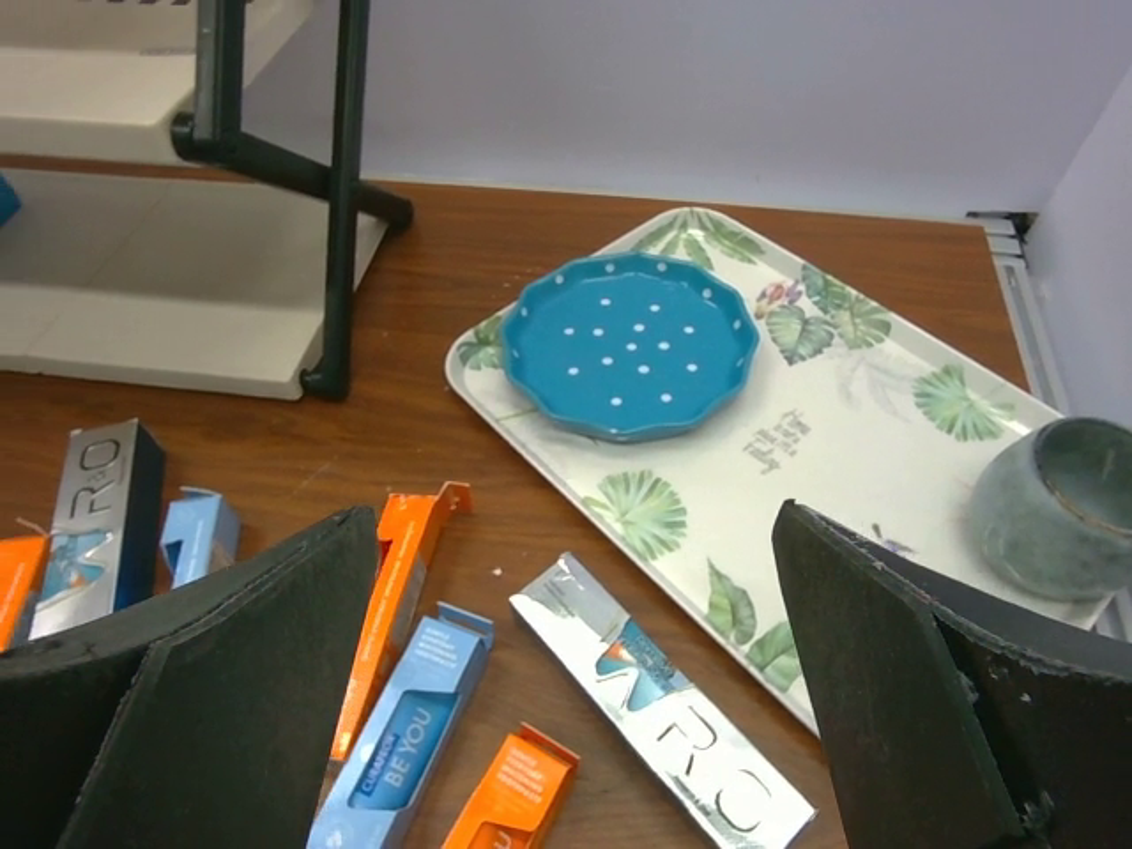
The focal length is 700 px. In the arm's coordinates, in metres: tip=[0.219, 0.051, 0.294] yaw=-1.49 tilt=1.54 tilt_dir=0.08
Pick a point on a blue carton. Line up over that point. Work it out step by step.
Blue carton: pixel (367, 812)
Going straight down, the gripper lands at: (598, 793)
Gap right in the image ≈ -0.115 m
Gap up in the image ≈ -0.016 m
Image right, in the arm's axes = (cos(yaw), sin(yaw)) = (cos(-1.49), sin(-1.49)) = (0.081, -0.997)
Image up, in the arm's axes = (-sin(yaw), cos(yaw)) = (0.997, 0.081)
Move = gap right × image right + gap up × image up = -0.115 × (0.081, -0.997) + (-0.016) × (0.997, 0.081) = (-0.025, 0.113) m
New position = tip + move = (0.219, 0.051) + (-0.025, 0.113) = (0.194, 0.164) m
Length of the move = √((-0.025)² + 0.113²) = 0.116 m
Lined up to begin with (within 0.02 m)? 0.116 ≥ 0.02, so no
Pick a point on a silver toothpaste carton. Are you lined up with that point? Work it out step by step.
Silver toothpaste carton: pixel (736, 796)
Going straight down, the gripper lands at: (598, 793)
Gap right in the image ≈ 0.067 m
Gap up in the image ≈ -0.009 m
Image right, in the arm's axes = (cos(yaw), sin(yaw)) = (cos(-1.49), sin(-1.49)) = (0.081, -0.997)
Image up, in the arm's axes = (-sin(yaw), cos(yaw)) = (0.997, 0.081)
Move = gap right × image right + gap up × image up = 0.067 × (0.081, -0.997) + (-0.009) × (0.997, 0.081) = (-0.004, -0.068) m
New position = tip + move = (0.219, 0.051) + (-0.004, -0.068) = (0.215, -0.017) m
Length of the move = √((-0.004)² + (-0.068)²) = 0.068 m
Lined up (within 0.02 m)? 0.068 ≥ 0.02, so no
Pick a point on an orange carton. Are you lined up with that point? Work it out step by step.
Orange carton: pixel (411, 522)
Going straight down, the gripper lands at: (598, 793)
Gap right in the image ≈ -0.115 m
Gap up in the image ≈ 0.146 m
Image right, in the arm's axes = (cos(yaw), sin(yaw)) = (cos(-1.49), sin(-1.49)) = (0.081, -0.997)
Image up, in the arm's axes = (-sin(yaw), cos(yaw)) = (0.997, 0.081)
Move = gap right × image right + gap up × image up = -0.115 × (0.081, -0.997) + 0.146 × (0.997, 0.081) = (0.136, 0.126) m
New position = tip + move = (0.219, 0.051) + (0.136, 0.126) = (0.355, 0.177) m
Length of the move = √(0.136² + 0.126²) = 0.185 m
Lined up (within 0.02 m)? 0.185 ≥ 0.02, so no
